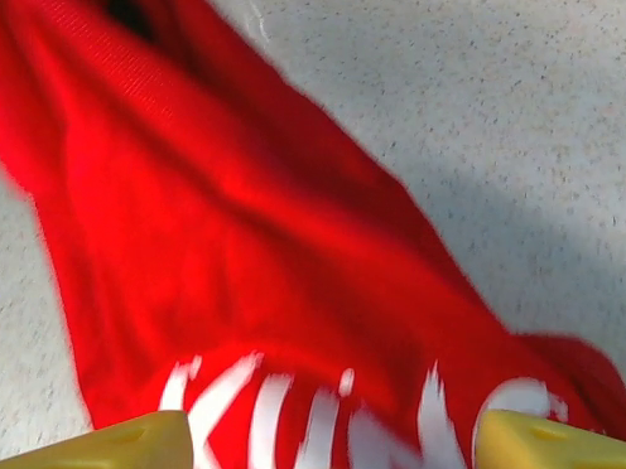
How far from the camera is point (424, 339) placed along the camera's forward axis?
0.17 m

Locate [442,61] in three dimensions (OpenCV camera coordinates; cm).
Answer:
(10.6, -14.2, 40.7)

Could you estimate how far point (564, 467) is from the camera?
0.216 ft

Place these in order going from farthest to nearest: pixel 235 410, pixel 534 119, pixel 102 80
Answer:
pixel 534 119 > pixel 235 410 > pixel 102 80

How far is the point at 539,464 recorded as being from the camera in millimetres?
66

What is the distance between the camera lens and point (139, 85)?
0.14 meters

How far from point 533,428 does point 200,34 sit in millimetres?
140

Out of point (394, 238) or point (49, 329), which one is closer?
point (394, 238)

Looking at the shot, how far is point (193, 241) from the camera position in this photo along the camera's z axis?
0.487 feet

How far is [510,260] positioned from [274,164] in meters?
0.20

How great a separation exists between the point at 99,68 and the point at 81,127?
17 millimetres

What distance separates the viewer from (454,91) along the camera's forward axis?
38.3cm

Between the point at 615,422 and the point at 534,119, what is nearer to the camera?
the point at 615,422

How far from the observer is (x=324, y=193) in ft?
0.50

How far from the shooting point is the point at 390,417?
0.16 meters

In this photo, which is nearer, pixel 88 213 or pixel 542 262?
pixel 88 213

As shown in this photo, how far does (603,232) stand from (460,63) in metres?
0.19

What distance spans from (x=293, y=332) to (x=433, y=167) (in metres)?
0.23

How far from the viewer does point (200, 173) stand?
0.470ft

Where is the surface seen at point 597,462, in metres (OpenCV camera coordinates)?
(0.041, 0.033, 0.068)

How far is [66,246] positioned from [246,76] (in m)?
0.08

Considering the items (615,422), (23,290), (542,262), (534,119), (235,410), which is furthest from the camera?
(23,290)

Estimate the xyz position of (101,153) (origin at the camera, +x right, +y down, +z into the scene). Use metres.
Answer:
(-0.060, -0.023, 0.142)
